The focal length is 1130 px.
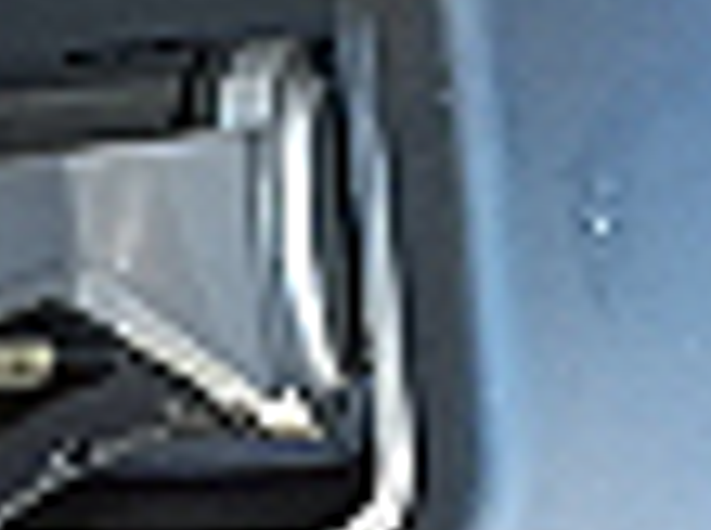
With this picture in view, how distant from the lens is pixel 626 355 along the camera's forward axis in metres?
0.368

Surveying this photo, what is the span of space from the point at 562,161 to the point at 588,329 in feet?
0.182

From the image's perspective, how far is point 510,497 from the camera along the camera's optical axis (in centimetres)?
36.4

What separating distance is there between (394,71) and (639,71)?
3.16 inches

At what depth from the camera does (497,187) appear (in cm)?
38.0

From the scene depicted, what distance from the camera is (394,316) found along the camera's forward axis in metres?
0.372

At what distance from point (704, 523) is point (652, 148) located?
11.6 cm

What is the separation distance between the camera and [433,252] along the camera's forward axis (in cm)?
37.5

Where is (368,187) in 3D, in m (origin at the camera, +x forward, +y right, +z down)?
(0.377, 0.004, -0.026)

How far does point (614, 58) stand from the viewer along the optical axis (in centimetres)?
38.2

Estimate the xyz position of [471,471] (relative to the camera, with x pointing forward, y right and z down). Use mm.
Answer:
(366, 35, 64)

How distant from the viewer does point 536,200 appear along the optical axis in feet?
1.244

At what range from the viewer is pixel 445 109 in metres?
0.384

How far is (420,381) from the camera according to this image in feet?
1.212

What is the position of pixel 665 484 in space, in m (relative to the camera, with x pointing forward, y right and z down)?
(0.359, 0.092, 0.065)
